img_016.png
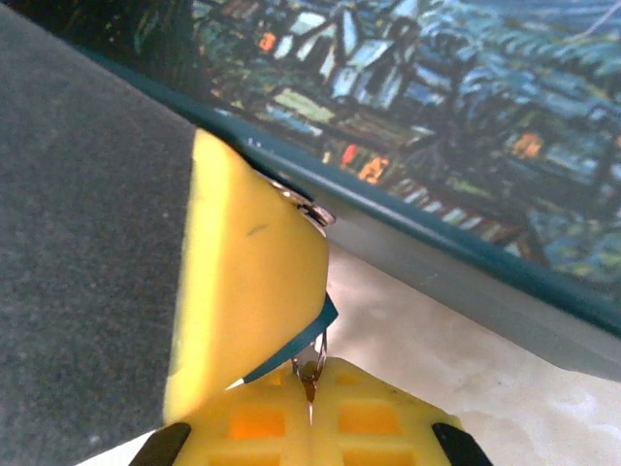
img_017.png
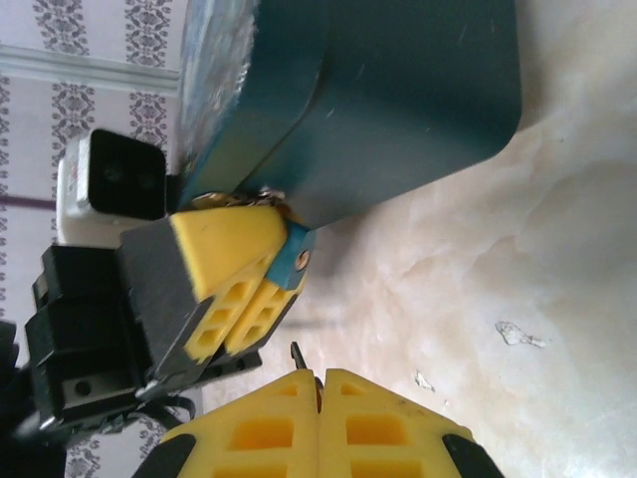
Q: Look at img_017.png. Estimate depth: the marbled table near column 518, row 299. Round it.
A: 12 cm.
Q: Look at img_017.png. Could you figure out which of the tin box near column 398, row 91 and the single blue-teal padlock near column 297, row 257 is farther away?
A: The single blue-teal padlock.
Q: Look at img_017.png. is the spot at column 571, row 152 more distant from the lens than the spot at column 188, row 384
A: Nope.
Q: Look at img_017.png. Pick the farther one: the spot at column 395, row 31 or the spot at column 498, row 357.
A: The spot at column 498, row 357.
